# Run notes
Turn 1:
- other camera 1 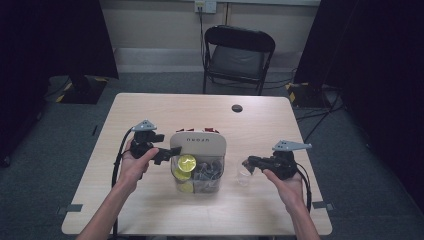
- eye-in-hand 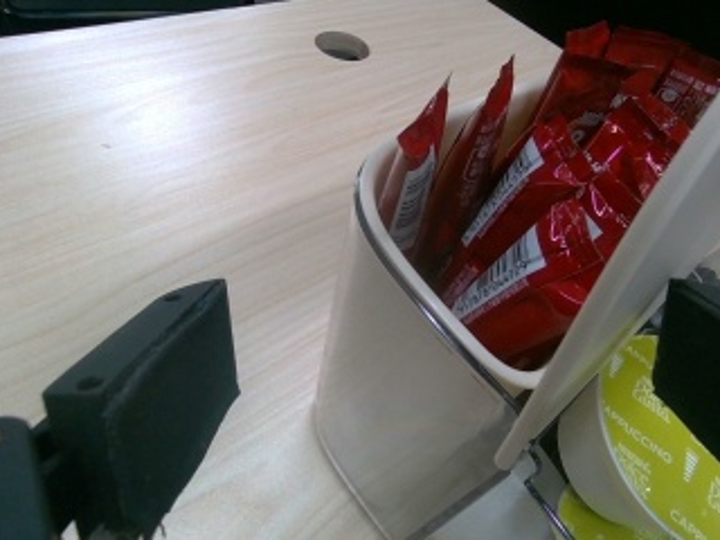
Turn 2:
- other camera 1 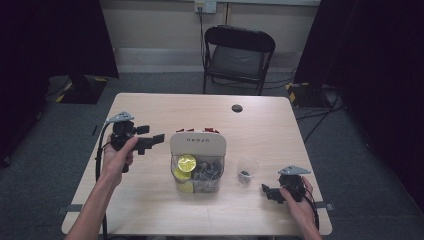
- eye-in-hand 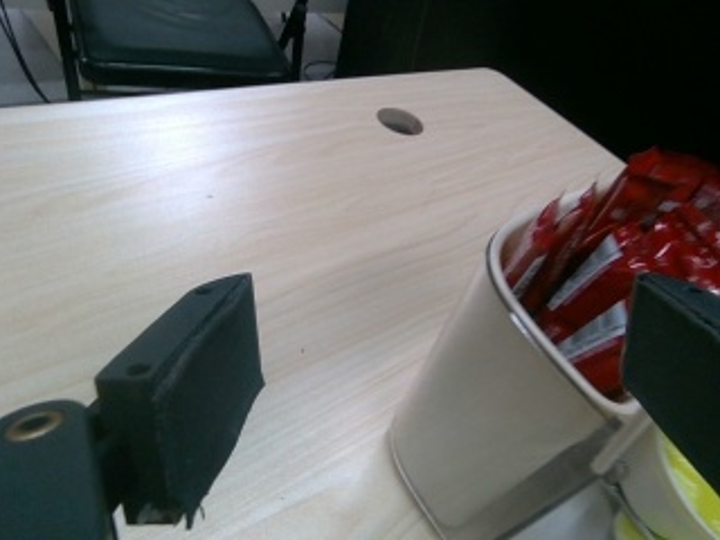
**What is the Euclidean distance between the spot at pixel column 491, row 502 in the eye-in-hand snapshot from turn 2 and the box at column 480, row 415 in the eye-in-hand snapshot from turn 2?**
Around 39 mm.

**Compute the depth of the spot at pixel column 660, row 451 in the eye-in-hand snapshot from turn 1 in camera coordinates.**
It's about 113 mm away.

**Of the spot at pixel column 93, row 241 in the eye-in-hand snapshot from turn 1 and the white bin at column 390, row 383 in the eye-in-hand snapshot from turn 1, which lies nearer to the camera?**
the white bin at column 390, row 383 in the eye-in-hand snapshot from turn 1

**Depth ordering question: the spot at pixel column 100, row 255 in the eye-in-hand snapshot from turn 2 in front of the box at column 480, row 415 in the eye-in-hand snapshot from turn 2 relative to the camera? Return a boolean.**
False

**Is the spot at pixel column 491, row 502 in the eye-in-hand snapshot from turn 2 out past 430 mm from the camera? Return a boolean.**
False

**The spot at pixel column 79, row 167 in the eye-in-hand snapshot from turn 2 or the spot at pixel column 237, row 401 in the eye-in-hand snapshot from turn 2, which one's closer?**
The spot at pixel column 237, row 401 in the eye-in-hand snapshot from turn 2 is nearer the lens.

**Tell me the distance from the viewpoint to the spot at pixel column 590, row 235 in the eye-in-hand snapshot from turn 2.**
Around 201 mm.

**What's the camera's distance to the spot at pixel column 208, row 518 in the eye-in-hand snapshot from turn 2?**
I'd estimate 213 mm.

